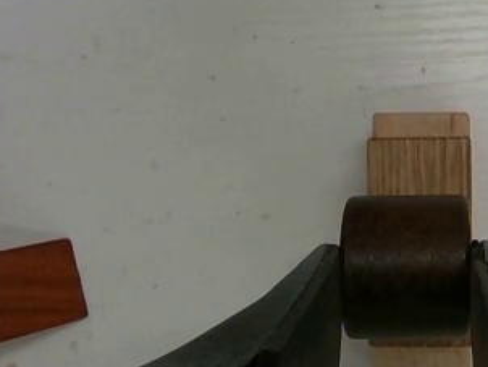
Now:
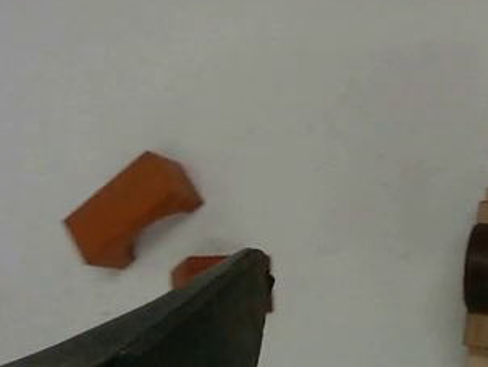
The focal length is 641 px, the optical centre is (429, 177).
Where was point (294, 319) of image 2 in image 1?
[121, 322]
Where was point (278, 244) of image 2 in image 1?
[79, 221]
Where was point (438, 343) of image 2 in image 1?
hidden
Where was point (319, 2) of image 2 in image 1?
out of view
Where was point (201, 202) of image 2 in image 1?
out of view
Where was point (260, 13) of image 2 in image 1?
out of view
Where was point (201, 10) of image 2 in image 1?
out of view
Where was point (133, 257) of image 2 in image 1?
out of view
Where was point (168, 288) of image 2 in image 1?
out of view
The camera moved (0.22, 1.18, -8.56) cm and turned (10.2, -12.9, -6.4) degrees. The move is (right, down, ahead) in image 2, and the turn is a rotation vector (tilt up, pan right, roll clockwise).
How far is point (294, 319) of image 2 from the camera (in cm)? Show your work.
Same point in image 1: (121, 322)
Lens distortion: small
With the camera's turn undone = (121, 322) rotated by (-10.2, 12.9, 6.4) degrees = (253, 404)
Parallax in y = 404 − 319 = 85 px
Pixels from centre = 404 − 177 = 227 px
Depth = (focal length × move down − pixels from centre × move ahead) / parallax = (641 × 1.18 − 227 × (-8.56)) / 85 = (756.38 − (-1943.12)) / 85 = 2699.5 / 85 = 31.8 cm
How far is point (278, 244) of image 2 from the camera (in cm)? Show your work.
Same point in image 1: (79, 221)
Lens distortion: small
With the camera's turn undone = (79, 221) rotated by (-10.2, 12.9, 6.4) degrees = (234, 300)
Parallax in y = 300 − 244 = 56 px
Pixels from centre = 300 − 177 = 123 px
Depth = (focal length × move down − pixels from centre × move ahead) / parallax = (641 × 1.18 − 123 × (-8.56)) / 56 = (756.38 − (-1052.88)) / 56 = 1809.26 / 56 = 32.3 cm
